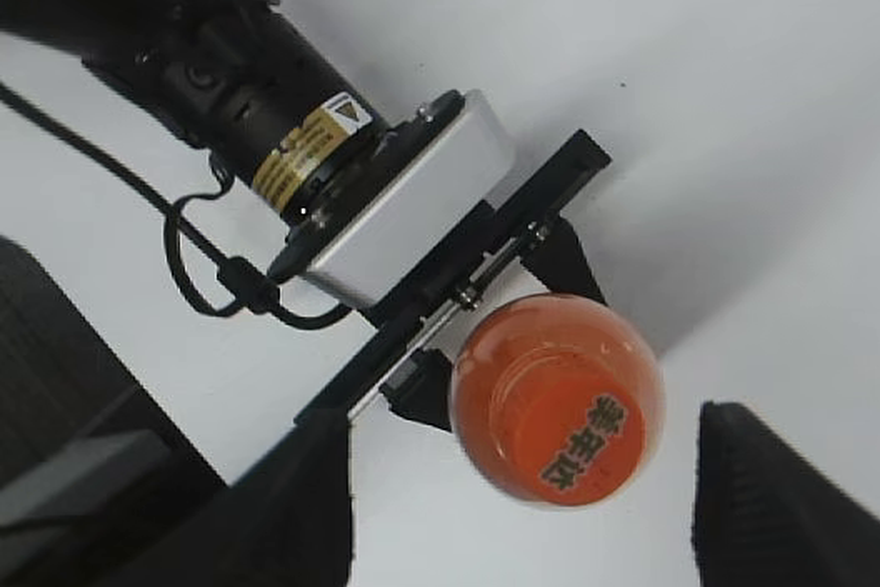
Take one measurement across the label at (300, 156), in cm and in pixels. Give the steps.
Actual size ≈ 4.9 cm
Opposite edges: (261, 196), (355, 102)
Size in the image = √((355 - 261)² + (196 - 102)²) = 133 px
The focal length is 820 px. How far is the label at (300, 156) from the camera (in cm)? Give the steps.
Distance from the camera = focal length × actual size / size in the image = 820 × 4.9 / 133 = 30.2 cm
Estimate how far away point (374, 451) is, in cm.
40.3
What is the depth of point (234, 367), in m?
0.404
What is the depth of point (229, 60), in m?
0.284
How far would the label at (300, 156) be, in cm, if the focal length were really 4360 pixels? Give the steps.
Distance from the camera = focal length × actual size / size in the image = 4360 × 4.9 / 133 = 160.6 cm
